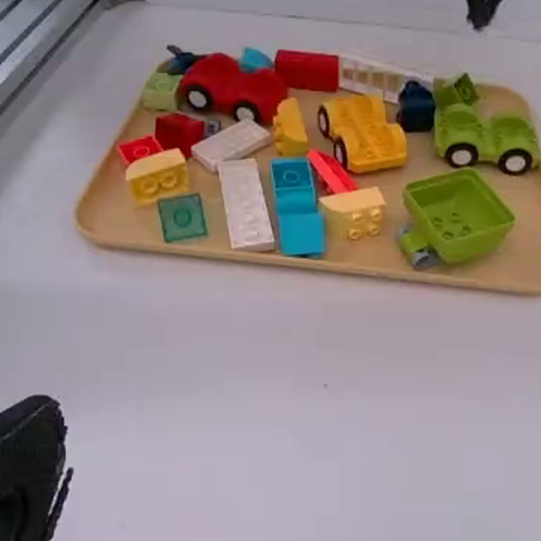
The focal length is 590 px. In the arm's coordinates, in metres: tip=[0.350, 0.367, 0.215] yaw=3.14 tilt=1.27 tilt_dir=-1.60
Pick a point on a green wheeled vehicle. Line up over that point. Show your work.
Green wheeled vehicle: at (462, 223)
Spot straight below the gripper: below the picture
Error right in the picture: about 0.108 m
Error up in the picture: about 0.278 m
Picture right, in the arm's axes = (cos(yaw), sin(yaw)) = (cos(3.14), sin(3.14)) = (-1.000, 0.002)
Picture up, in the arm's axes = (-sin(yaw), cos(yaw)) = (-0.002, -1.000)
Move = error right * picture right + error up * picture up = 0.108 * (-1.000, 0.002) + 0.278 * (-0.002, -1.000) = (-0.109, -0.278) m
Goal = tip + move = (0.350, 0.367) + (-0.109, -0.278) = (0.241, 0.089) m
Distance to move = sqrt((-0.109)^2 + (-0.278)^2) = 0.299 m
Lined up already (within 0.02 m)? 0.299 >= 0.02, so no
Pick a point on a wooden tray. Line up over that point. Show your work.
Wooden tray: at (528, 265)
Spot straight below the gripper: below the picture
Error right in the picture: about 0.161 m
Error up in the picture: about 0.257 m
Picture right, in the arm's axes = (cos(yaw), sin(yaw)) = (cos(3.14), sin(3.14)) = (-1.000, 0.002)
Picture up, in the arm's axes = (-sin(yaw), cos(yaw)) = (-0.002, -1.000)
Move = error right * picture right + error up * picture up = 0.161 * (-1.000, 0.002) + 0.257 * (-0.002, -1.000) = (-0.162, -0.257) m
Goal = tip + move = (0.350, 0.367) + (-0.162, -0.257) = (0.188, 0.110) m
Distance to move = sqrt((-0.162)^2 + (-0.257)^2) = 0.304 m
Lined up already (within 0.02 m)? 0.304 >= 0.02, so no
